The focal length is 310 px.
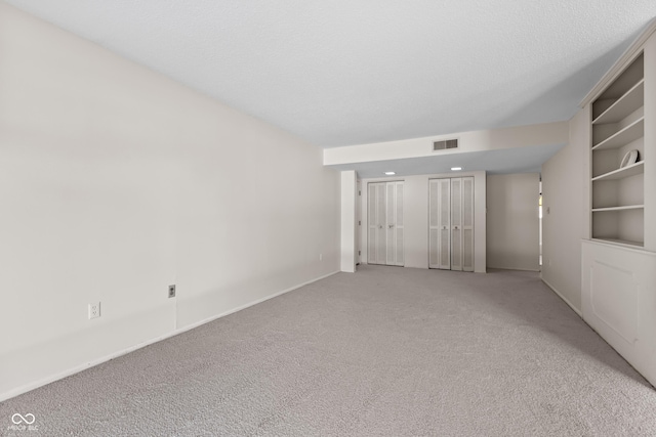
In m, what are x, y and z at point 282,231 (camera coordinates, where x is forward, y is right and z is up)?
(4.59, -0.68, -0.20)

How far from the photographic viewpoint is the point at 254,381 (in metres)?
2.10

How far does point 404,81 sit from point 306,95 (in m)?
1.03

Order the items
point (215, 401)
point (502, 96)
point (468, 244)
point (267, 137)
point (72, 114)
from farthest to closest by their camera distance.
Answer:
point (468, 244), point (267, 137), point (502, 96), point (72, 114), point (215, 401)

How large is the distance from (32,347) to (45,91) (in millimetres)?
1714

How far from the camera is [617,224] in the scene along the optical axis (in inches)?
130

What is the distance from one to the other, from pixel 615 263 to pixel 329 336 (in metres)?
2.61

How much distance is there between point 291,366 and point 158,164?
2128 millimetres

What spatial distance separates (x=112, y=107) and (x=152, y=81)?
488 mm

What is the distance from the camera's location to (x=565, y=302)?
13.5ft

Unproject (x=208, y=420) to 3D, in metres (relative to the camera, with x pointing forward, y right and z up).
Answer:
(1.68, -0.66, -1.11)

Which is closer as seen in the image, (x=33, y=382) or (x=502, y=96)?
(x=33, y=382)

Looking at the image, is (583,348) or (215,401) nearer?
(215,401)

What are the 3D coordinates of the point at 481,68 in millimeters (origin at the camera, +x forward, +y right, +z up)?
(2684, 1343, 1320)

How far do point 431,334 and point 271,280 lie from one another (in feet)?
7.49

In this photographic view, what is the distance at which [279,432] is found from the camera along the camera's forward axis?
1.59 meters

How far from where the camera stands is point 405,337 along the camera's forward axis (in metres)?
2.89

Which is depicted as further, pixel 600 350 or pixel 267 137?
pixel 267 137

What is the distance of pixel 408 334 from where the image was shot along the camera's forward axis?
9.75 feet

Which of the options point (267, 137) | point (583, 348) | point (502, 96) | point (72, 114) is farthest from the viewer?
point (267, 137)

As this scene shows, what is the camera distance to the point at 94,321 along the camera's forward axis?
91.8 inches

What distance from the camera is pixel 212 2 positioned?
6.17 ft

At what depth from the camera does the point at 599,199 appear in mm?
3348
